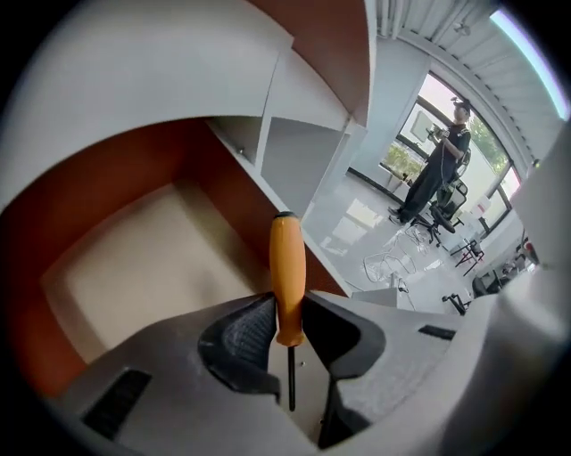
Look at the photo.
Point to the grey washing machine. This image doesn't seem to have a grey washing machine in it.
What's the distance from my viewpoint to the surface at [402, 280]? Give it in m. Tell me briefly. Looks like 0.89 meters.
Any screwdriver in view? yes
